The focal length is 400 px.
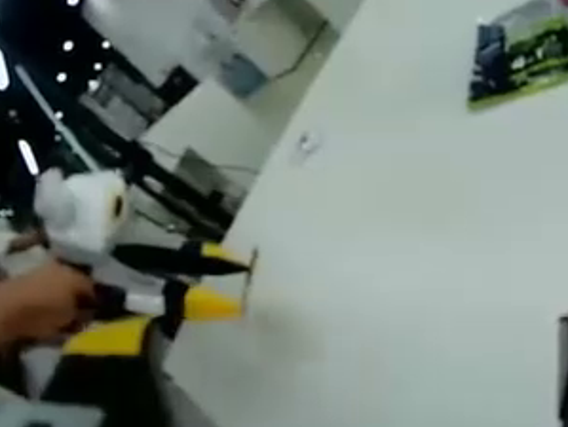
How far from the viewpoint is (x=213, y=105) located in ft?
6.740

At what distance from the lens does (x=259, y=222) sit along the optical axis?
1.781 ft

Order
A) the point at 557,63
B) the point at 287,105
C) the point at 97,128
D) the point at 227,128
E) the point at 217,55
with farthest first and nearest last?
1. the point at 217,55
2. the point at 287,105
3. the point at 227,128
4. the point at 97,128
5. the point at 557,63

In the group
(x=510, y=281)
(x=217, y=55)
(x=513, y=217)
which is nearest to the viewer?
(x=510, y=281)

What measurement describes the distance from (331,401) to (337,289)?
0.102 m

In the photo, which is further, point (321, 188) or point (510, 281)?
point (321, 188)

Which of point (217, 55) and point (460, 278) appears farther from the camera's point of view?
point (217, 55)

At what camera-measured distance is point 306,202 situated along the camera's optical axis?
47.3cm

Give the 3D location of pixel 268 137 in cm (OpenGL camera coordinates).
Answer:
(-9.0, 42.7, -223.5)

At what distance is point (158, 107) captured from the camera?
5032 millimetres

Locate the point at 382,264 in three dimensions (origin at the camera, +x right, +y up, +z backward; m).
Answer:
(0.078, -0.043, -0.315)

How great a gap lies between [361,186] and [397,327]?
172mm

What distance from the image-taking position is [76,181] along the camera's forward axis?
30.1 centimetres

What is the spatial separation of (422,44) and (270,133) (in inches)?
71.01

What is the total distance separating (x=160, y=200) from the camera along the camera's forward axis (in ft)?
5.329

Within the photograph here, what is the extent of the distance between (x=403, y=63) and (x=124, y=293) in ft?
1.406

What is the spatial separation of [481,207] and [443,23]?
32.3 cm

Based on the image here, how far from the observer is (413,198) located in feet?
1.076

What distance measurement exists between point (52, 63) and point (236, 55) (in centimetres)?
294.5

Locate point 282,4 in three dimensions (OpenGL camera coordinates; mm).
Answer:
(-75, 1940, -3377)

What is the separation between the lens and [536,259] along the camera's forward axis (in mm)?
206

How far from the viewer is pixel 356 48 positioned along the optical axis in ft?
2.120
